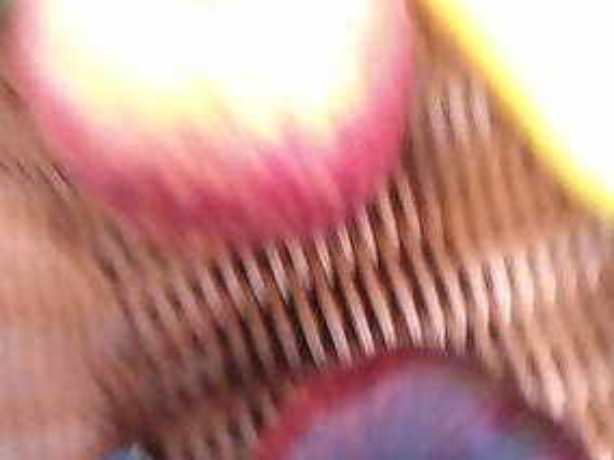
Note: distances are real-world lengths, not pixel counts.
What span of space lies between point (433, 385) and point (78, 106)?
7.5 cm

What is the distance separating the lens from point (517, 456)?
0.475ft

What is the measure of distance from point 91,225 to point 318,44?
0.270 feet

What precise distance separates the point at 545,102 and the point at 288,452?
3.24 inches

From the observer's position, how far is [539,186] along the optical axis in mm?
219

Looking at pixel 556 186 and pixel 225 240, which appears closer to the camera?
pixel 225 240

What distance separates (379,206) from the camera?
0.727 feet

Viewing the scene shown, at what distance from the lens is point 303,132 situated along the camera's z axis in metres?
0.167

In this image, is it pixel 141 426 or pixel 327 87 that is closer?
pixel 327 87

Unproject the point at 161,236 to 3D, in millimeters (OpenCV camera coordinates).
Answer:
(-26, 1, 183)

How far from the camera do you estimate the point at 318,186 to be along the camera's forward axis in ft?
0.573

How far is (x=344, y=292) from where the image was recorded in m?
0.218

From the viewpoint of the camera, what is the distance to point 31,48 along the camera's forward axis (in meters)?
0.176

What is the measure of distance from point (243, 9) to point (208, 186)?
0.098 feet

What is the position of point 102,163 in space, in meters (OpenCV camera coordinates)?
(-0.034, -0.011, 0.171)

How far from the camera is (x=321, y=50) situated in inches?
6.54

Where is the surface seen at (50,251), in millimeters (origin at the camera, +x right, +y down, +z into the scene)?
(-53, 5, 214)

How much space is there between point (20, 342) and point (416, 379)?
8.3 centimetres

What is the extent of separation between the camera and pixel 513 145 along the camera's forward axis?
0.222 metres

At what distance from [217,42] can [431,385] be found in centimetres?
6.6

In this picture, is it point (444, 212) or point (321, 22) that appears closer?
point (321, 22)
